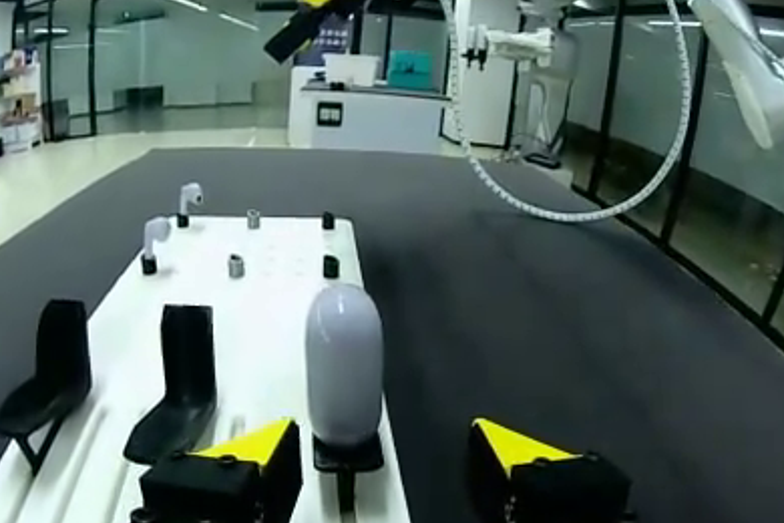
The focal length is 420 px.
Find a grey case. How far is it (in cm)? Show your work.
Location: (344, 357)
Opposite edges: (306, 365), (382, 365)
Span in pixels = 382 − 306 = 76 px
True span ≈ 2.1 cm
Depth = focal length × true span ÷ span in pixels = 420 × 2.1 ÷ 76 = 11.6 cm
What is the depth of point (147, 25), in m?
3.878
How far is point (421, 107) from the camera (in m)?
2.358
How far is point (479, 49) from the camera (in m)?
2.837
